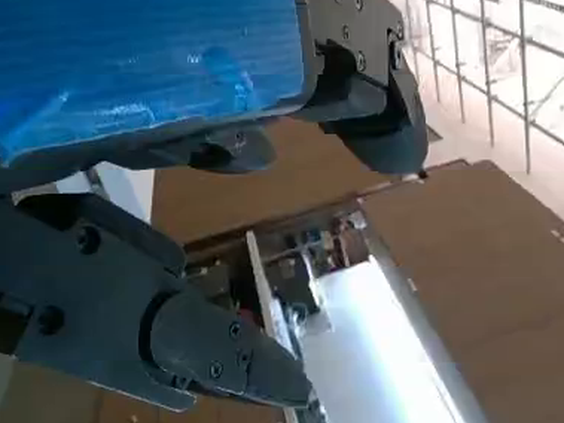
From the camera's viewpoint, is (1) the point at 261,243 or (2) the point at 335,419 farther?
(1) the point at 261,243

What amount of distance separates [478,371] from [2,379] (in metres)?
1.73

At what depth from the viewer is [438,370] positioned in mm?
2451

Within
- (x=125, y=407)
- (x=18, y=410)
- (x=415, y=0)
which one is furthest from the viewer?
(x=415, y=0)

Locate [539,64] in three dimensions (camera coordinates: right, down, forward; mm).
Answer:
(1675, -955, 3704)

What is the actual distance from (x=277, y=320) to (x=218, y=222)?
1.21 m

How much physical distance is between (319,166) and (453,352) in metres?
2.09

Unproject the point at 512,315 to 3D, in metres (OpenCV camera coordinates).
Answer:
(0.997, 0.447, 2.457)

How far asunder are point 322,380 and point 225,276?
908 millimetres

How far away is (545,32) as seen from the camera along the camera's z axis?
3.55 metres

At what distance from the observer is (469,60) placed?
4.52 metres

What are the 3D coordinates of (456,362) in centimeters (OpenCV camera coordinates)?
(70.7, 61.3, 231.9)

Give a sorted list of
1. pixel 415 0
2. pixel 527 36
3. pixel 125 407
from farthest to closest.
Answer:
pixel 415 0 → pixel 527 36 → pixel 125 407

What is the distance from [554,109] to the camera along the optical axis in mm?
3643

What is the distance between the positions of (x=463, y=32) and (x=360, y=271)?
7.324 ft

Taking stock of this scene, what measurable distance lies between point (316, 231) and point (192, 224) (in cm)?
85.6

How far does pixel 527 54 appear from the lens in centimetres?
377.5

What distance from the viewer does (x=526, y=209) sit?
122.53 inches

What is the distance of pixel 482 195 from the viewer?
336.7 centimetres

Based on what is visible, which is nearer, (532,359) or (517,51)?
(532,359)

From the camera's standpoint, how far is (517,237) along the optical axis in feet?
9.59

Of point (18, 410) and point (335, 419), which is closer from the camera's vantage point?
point (18, 410)

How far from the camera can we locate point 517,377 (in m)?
2.16
